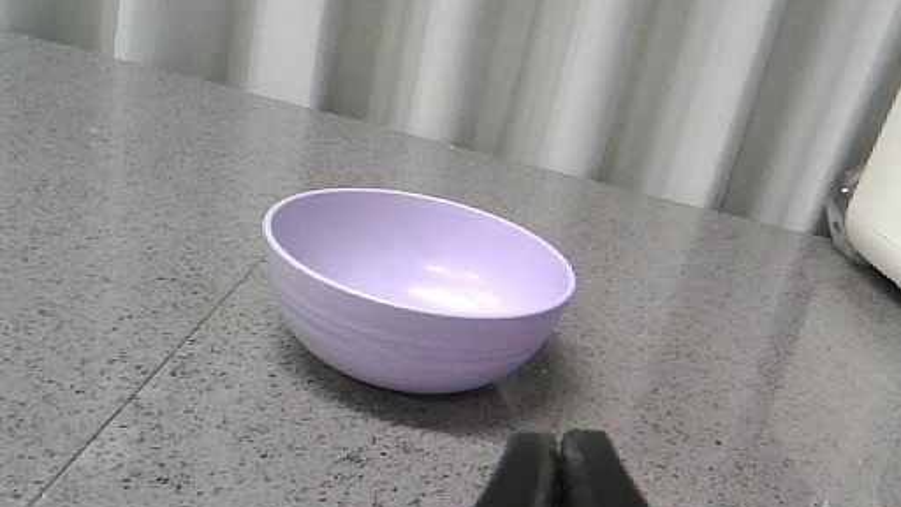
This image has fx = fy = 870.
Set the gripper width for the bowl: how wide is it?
Close to 12 centimeters.
